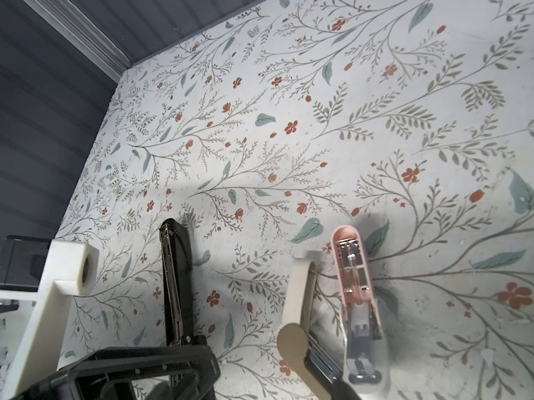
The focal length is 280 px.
which direction should the gripper slide sideways so it gets farther from the pink stapler at [354, 276]? left
Is the tan stapler at [293, 345] currently to the right of your hand? Write 1 for yes and 0 for no. 1
On the screen, to get to the pink stapler at [354, 276], which vertical direction does the tan stapler at [293, 345] need to take? up
